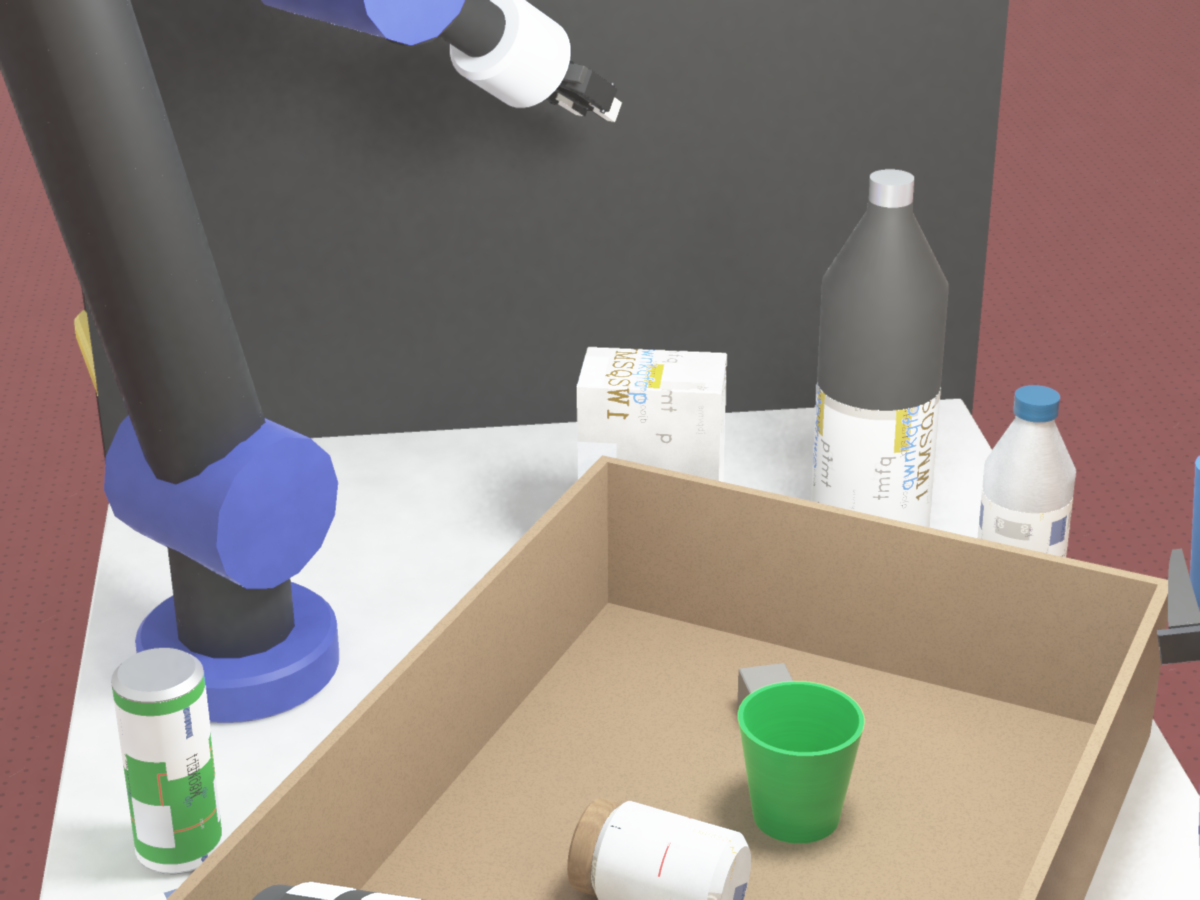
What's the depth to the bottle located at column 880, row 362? 4.7 feet
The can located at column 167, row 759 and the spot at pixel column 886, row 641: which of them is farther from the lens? the spot at pixel column 886, row 641
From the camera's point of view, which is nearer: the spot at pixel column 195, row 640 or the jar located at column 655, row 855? the jar located at column 655, row 855
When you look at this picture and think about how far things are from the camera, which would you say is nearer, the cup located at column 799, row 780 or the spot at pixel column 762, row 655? the cup located at column 799, row 780
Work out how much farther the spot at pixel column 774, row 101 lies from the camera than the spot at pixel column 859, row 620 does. 0.8 feet
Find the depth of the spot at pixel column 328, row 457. 4.5 feet
